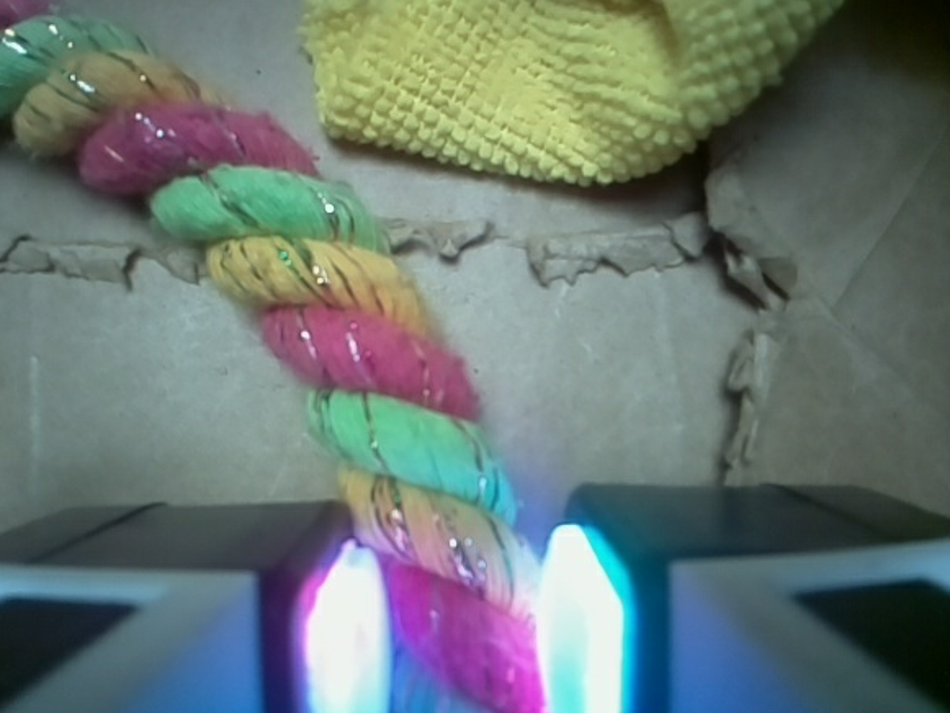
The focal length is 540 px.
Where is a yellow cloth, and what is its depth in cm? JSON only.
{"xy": [584, 69], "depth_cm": 6.7}
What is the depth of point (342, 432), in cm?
6.1
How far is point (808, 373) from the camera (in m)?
0.069
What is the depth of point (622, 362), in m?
0.070
